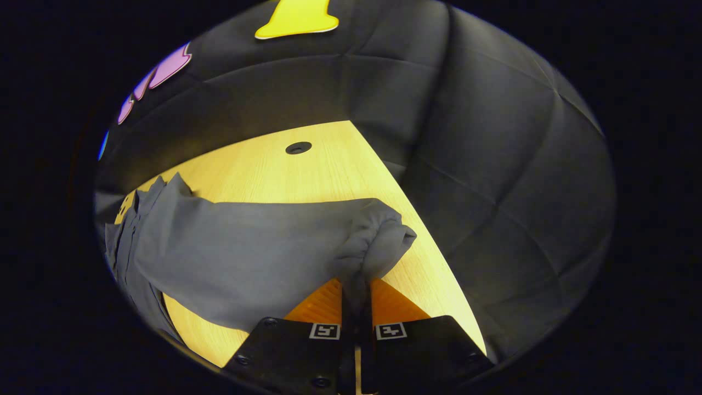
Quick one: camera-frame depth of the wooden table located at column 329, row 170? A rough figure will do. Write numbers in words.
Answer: twenty-five centimetres
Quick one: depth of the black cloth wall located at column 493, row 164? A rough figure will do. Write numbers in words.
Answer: twenty-six centimetres
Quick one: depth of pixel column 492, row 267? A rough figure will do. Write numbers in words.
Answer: thirty centimetres
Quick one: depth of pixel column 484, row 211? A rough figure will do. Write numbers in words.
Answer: thirty-one centimetres
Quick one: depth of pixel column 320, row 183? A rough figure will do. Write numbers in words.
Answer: twenty-three centimetres
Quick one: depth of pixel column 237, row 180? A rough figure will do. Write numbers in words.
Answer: twenty-five centimetres
